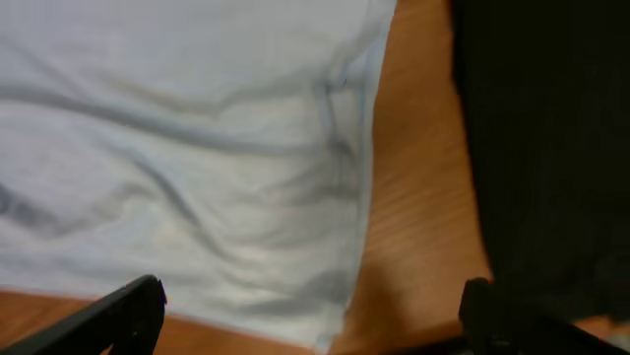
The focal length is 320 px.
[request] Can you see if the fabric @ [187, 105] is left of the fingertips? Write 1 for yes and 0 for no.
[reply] 1
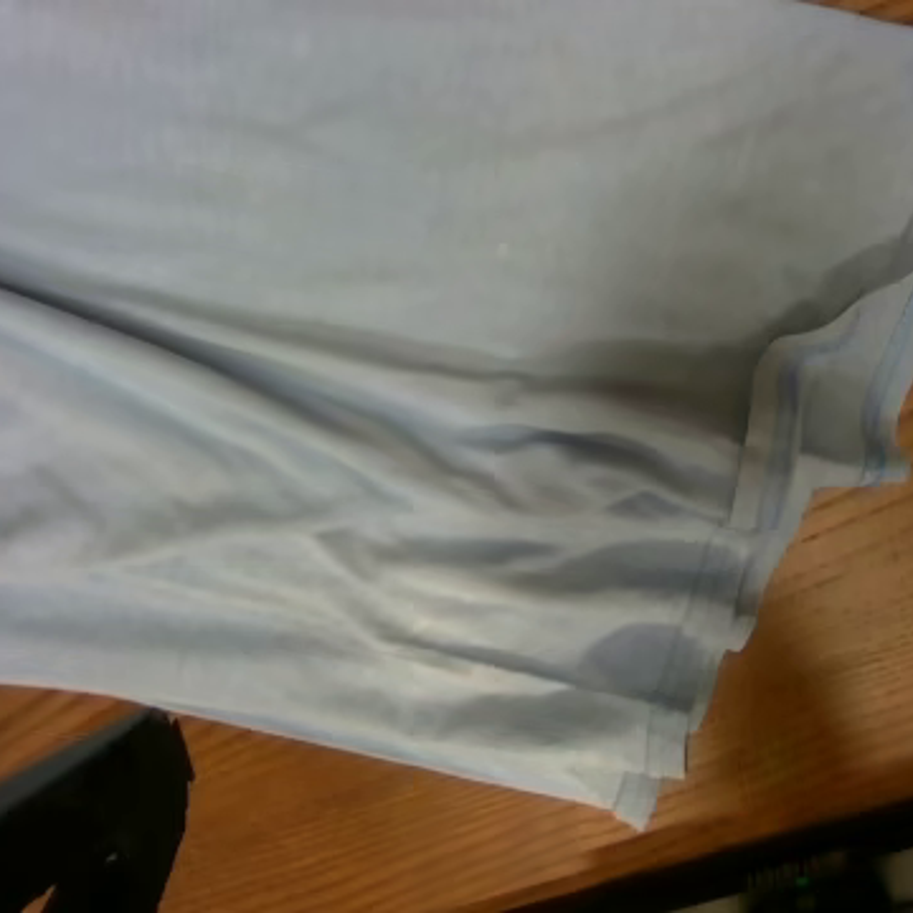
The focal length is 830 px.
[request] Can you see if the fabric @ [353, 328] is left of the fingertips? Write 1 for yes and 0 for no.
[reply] 1
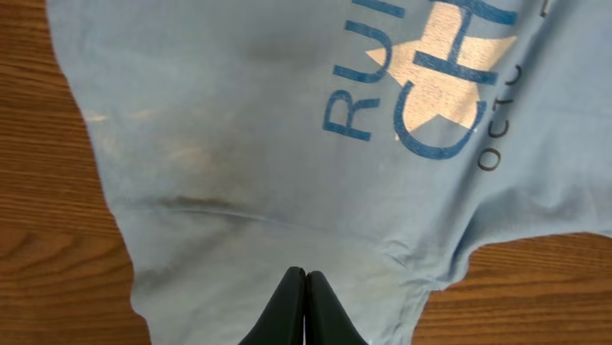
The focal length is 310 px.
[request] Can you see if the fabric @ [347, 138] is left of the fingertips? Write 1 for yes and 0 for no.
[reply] 0
